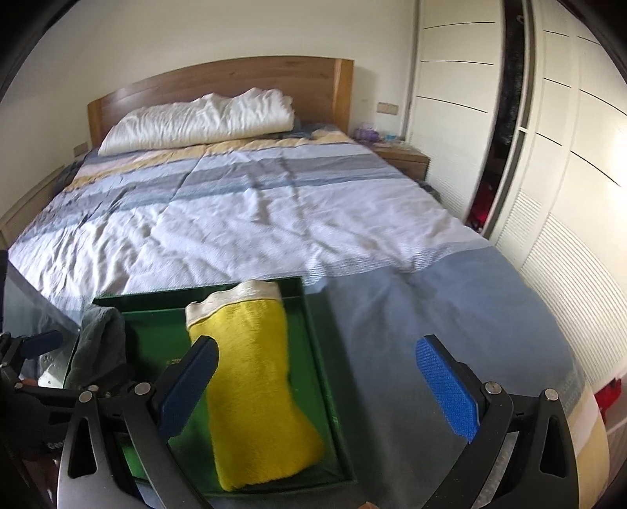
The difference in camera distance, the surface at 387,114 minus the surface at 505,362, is 1.25 m.
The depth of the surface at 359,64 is 1.21 m.
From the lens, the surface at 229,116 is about 0.90 m away.
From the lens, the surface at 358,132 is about 1.45 m away.
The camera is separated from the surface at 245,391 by 0.17 m.
